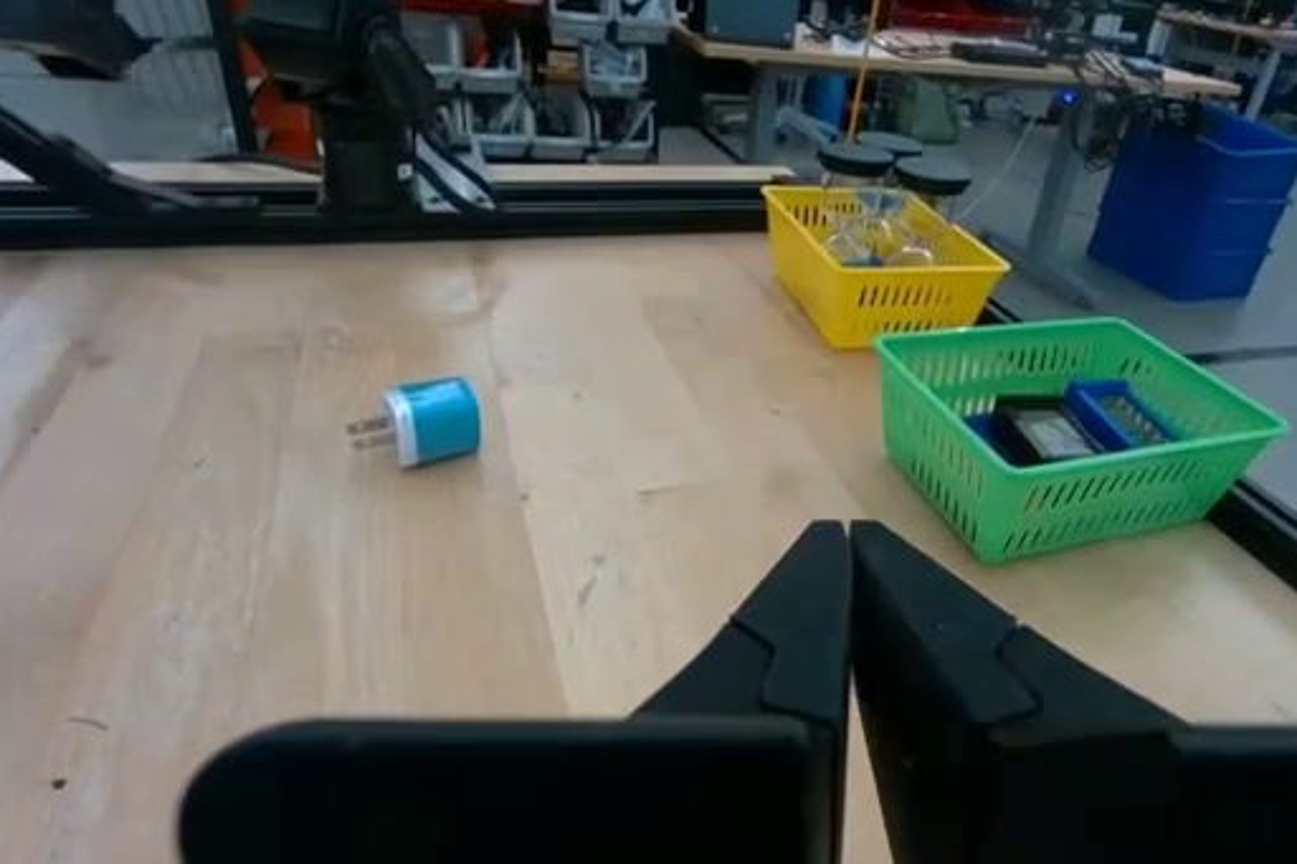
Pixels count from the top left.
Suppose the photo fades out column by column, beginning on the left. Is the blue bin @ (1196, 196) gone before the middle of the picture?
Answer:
no
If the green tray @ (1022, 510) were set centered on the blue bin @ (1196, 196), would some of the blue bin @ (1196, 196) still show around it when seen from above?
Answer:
yes
